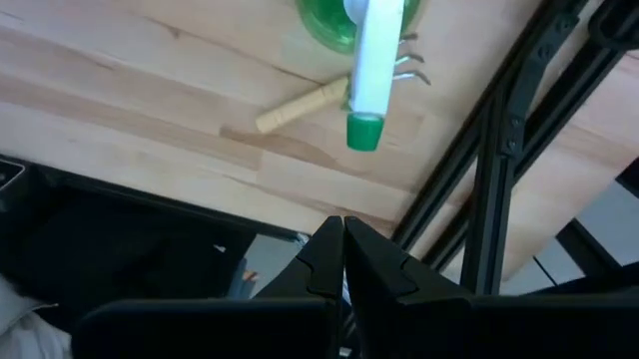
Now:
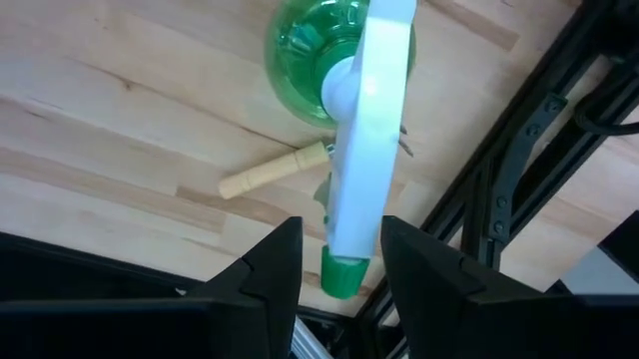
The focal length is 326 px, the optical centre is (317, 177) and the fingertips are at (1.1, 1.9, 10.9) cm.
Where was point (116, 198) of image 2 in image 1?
[168, 140]
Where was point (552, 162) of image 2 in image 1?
[567, 87]
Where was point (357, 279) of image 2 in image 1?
[376, 134]
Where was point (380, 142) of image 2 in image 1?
[388, 14]
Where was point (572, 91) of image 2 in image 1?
[584, 8]
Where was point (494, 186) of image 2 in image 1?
[507, 107]
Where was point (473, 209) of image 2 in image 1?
[487, 134]
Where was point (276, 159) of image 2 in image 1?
[305, 95]
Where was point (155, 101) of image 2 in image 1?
[199, 47]
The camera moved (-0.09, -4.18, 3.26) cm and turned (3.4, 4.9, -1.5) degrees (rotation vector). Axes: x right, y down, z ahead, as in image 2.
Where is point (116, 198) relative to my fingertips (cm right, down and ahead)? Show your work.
Same point in image 1: (168, 140)
Lens distortion: small
With the camera's turn undone = (168, 140) rotated by (-3.4, -4.9, 1.5) degrees = (135, 154)
Disparity in y = 154 − 198 = -44 px
Pixels from centre = 154 − 177 = -23 px
Depth = (focal length × move down − pixels from centre × move ahead) ÷ disparity = (326 × (-4.18) − (-23) × 3.26) ÷ (-44) = (-1362.68 − (-74.98)) ÷ (-44) = -1287.7 ÷ (-44) = 29.3 cm
Right of the camera ≈ -18.3 cm
Down from the camera ≈ 1.9 cm
Offset = (right, down, depth) − fingertips = (-18.3, 1.9, 29.3) − (1.1, 1.9, 10.9) = (-19.4, 0.0, 18.4) cm
Would closing now pinch that exact spot? no
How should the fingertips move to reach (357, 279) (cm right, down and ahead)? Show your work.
Same point in image 1: (376, 134)
Lens distortion: small
With the camera's turn undone = (376, 134) rotated by (-3.4, -4.9, 1.5) degrees = (348, 155)
Disparity in y = 155 − 279 = -124 px
Pixels from centre = 155 − 177 = -22 px
Depth = (focal length × move down − pixels from centre × move ahead) ÷ disparity = (326 × (-4.18) − (-22) × 3.26) ÷ (-124) = (-1362.68 − (-71.72)) ÷ (-124) = -1290.96 ÷ (-124) = 10.4 cm
Right of the camera = (x − centre x) × depth ÷ focal length = (357 − 317) × 10.4 ÷ 326 = 1.3 cm
Down from the camera = (y − centre y) × depth ÷ focal length = (279 − 177) × 10.4 ÷ 326 = 3.3 cm
Offset = (right, down, depth) − fingertips = (1.3, 3.3, 10.4) − (1.1, 1.9, 10.9) = (0.2, 1.4, -0.5) cm
Would closing now pinch that exact spot? maybe
